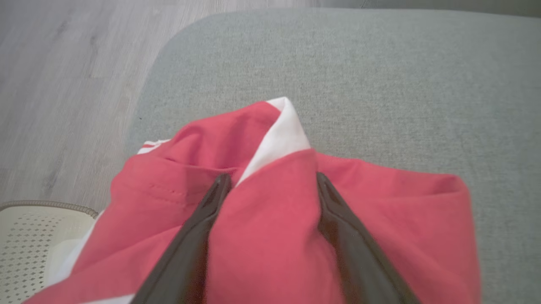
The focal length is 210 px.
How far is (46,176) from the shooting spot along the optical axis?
0.54 meters
